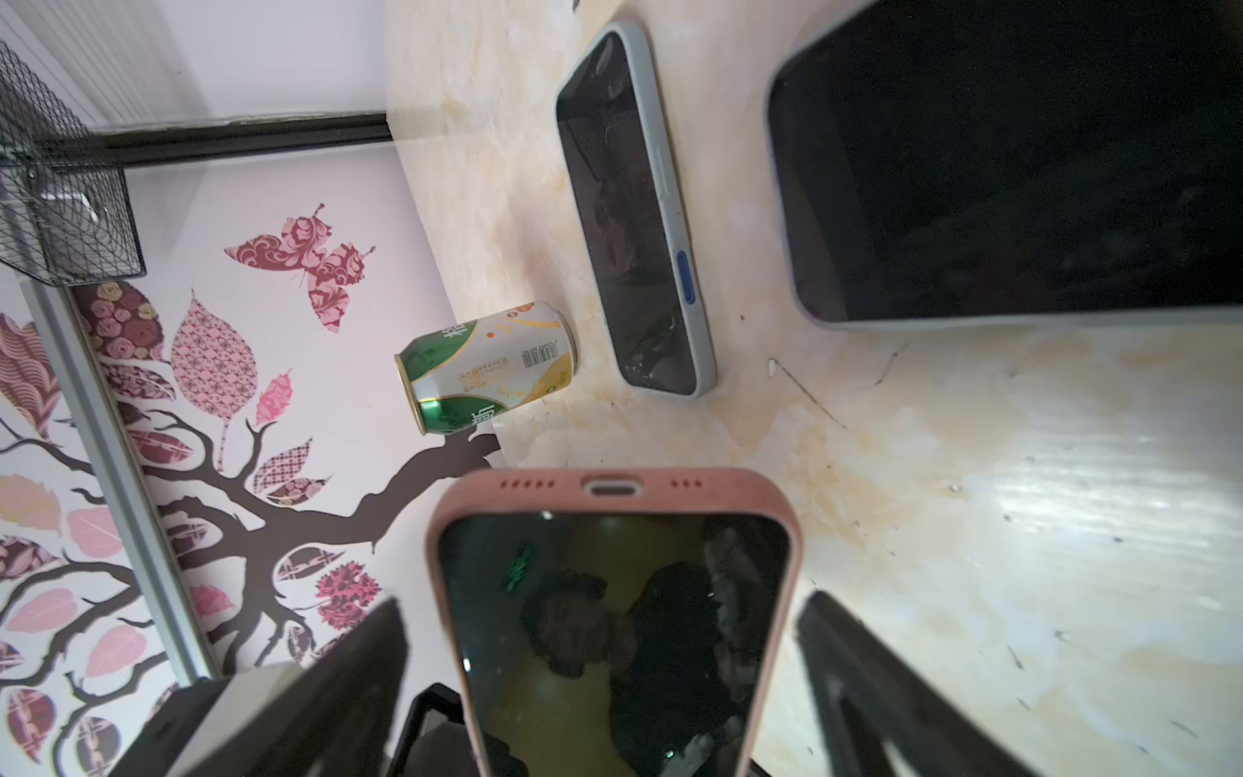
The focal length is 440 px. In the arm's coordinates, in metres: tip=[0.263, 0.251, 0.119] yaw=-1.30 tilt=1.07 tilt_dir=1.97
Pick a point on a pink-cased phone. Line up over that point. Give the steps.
Pink-cased phone: at (494, 492)
Going straight down, the gripper lands at: (887, 444)
Error right in the picture ~ -0.013 m
Error up in the picture ~ 0.032 m, after correcting for the viewing angle (in raw pixels, the point is below the landing spot)
Picture right, in the arm's axes = (cos(yaw), sin(yaw)) = (cos(-1.30), sin(-1.30)) = (0.267, -0.964)
Picture up, in the arm's axes = (-sin(yaw), cos(yaw)) = (0.964, 0.267)
Move = error right * picture right + error up * picture up = -0.013 * (0.267, -0.964) + 0.032 * (0.964, 0.267) = (0.027, 0.021) m
Goal = tip + move = (0.263, 0.251) + (0.027, 0.021) = (0.290, 0.272) m
Distance to move = sqrt(0.027**2 + 0.021**2) = 0.034 m
Lined up already (within 0.02 m)? 0.034 >= 0.02, so no
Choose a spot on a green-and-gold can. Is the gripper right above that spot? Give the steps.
Green-and-gold can: at (494, 362)
Going straight down, the gripper lands at: (887, 444)
Error right in the picture ~ -0.199 m
Error up in the picture ~ -0.060 m, after correcting for the viewing angle (in raw pixels, the point is above the landing spot)
Picture right, in the arm's axes = (cos(yaw), sin(yaw)) = (cos(-1.30), sin(-1.30)) = (0.267, -0.964)
Picture up, in the arm's axes = (-sin(yaw), cos(yaw)) = (0.964, 0.267)
Move = error right * picture right + error up * picture up = -0.199 * (0.267, -0.964) + (-0.060) * (0.964, 0.267) = (-0.111, 0.176) m
Goal = tip + move = (0.263, 0.251) + (-0.111, 0.176) = (0.152, 0.427) m
Distance to move = sqrt((-0.111)**2 + 0.176**2) = 0.208 m
Lined up (within 0.02 m)? 0.208 >= 0.02, so no
